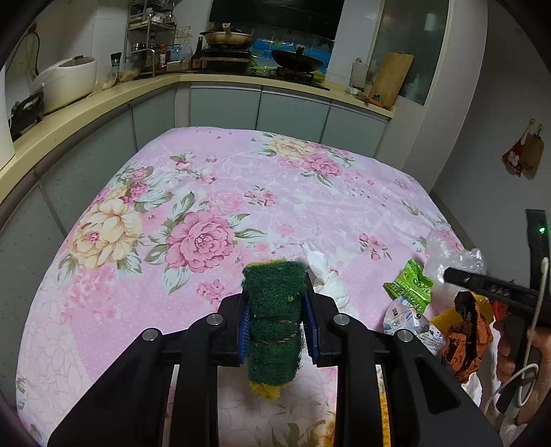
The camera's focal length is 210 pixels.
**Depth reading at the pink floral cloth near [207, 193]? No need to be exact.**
269 millimeters

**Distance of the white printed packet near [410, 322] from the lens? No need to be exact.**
154 millimeters

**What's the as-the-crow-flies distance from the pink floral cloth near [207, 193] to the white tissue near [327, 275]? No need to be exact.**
184 millimeters

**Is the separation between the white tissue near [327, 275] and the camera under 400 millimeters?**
yes

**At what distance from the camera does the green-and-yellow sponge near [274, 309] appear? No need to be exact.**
85 millimeters

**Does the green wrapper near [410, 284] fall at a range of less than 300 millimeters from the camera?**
yes

